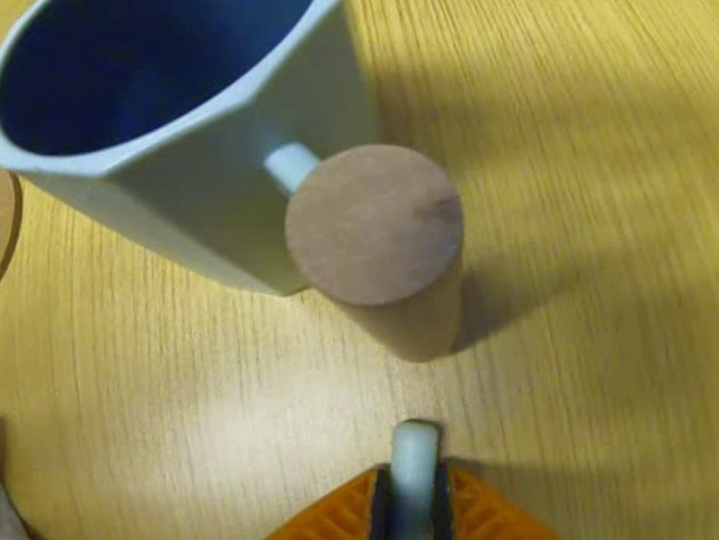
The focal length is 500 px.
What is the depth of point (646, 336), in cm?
15.2
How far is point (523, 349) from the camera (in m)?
0.153
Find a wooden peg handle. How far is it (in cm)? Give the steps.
Location: (371, 215)
Edges: (291, 252), (460, 252)
Span in pixels = 460 - 291 = 169 px
Physical span: about 2.0 cm
Distance from the camera = focal length * physical span / span in pixels = 500 * 2.0 / 169 = 5.9 cm
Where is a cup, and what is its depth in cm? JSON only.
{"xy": [176, 87], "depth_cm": 13.0}
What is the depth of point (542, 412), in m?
0.148
